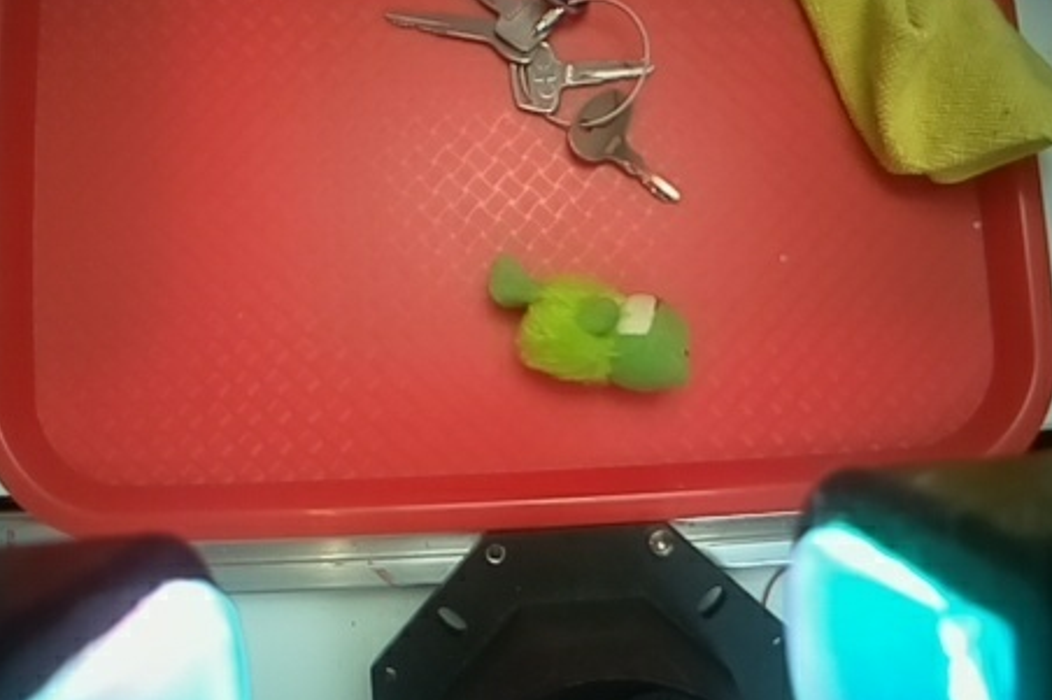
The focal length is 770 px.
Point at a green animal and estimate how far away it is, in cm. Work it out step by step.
Pixel: (587, 331)
Edge pixels: (574, 380), (600, 283)
Apparent span = sqrt((600 - 574)^2 + (380 - 283)^2) = 100 px
Physical span ≈ 3.4 cm
Distance from the camera = focal length * physical span / apparent span = 770 * 3.4 / 100 = 26.2 cm
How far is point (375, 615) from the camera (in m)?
0.28
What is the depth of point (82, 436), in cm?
28.9
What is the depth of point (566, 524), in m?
0.28
